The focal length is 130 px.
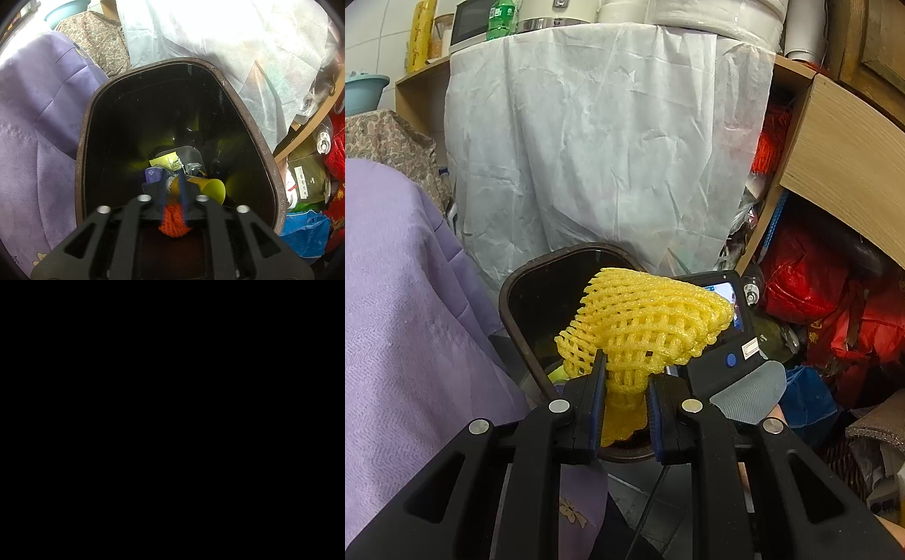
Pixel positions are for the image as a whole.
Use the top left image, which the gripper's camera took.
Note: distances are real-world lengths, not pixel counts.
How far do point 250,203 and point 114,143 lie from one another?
0.776ft

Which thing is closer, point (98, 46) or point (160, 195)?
point (160, 195)

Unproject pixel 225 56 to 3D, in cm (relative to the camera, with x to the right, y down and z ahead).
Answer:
(6.8, -10.6, 13.7)

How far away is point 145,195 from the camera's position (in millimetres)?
78

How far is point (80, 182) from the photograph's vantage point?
0.117 meters

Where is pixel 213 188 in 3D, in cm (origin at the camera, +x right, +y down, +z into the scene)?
(7.3, 8.8, 21.9)

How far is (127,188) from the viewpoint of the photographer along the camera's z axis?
23.8 cm

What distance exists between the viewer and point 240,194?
0.537 feet

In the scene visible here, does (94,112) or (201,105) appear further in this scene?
(201,105)

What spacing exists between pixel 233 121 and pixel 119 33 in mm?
879

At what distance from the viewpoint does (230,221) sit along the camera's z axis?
0.204 feet

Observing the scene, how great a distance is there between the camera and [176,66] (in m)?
0.200

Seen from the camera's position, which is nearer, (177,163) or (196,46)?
(196,46)

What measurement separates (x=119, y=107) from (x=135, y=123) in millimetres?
63

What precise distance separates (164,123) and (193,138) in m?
0.113

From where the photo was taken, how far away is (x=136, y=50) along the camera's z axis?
42.3 centimetres

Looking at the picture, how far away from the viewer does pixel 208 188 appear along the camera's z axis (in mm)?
215
